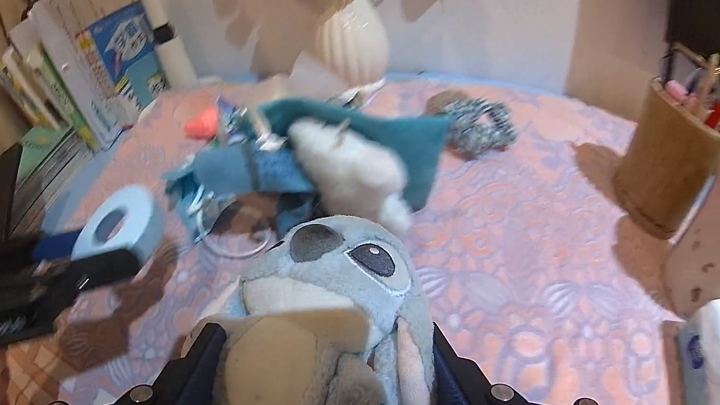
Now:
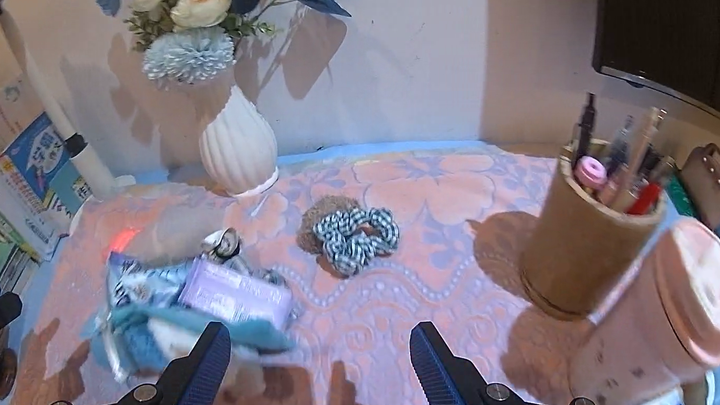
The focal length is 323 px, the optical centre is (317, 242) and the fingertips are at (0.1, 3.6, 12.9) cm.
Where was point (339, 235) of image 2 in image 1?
[466, 117]
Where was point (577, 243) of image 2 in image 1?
[669, 150]
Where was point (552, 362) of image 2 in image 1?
[649, 264]
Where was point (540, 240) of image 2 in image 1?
[636, 154]
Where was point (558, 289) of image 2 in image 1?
[651, 198]
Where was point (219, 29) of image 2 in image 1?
out of view
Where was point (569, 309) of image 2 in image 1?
[658, 221]
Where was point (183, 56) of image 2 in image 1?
out of view
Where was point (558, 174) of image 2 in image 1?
[651, 92]
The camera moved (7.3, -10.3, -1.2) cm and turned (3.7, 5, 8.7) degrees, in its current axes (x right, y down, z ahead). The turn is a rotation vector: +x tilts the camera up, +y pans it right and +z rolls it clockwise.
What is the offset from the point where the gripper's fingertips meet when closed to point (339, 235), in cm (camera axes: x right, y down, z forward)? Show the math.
In image 1: (466, 117)
Lens distortion: too large to triangulate
Estimated depth ≈ 27.3 cm
Right of the camera = (x - centre x) * depth / focal length = (339 - 317) * 27.3 / 323 = 1.9 cm
Down from the camera = (y - centre y) * depth / focal length = (235 - 242) * 27.3 / 323 = -0.6 cm
Offset = (right, down, depth) - fingertips = (1.9, -0.6, 27.3) - (0.1, 3.6, 12.9) = (1.8, -4.2, 14.4) cm
Would closing now pinch that exact spot? no
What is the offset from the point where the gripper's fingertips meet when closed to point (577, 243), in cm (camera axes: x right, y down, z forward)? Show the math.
In image 1: (669, 150)
Lens distortion: too large to triangulate
Estimated depth ≈ 15.8 cm
Right of the camera ≈ 16.8 cm
Down from the camera ≈ 0.1 cm
Offset = (right, down, depth) - fingertips = (16.8, 0.1, 15.8) - (0.1, 3.6, 12.9) = (16.7, -3.5, 2.9) cm
Would closing now pinch that exact spot? no
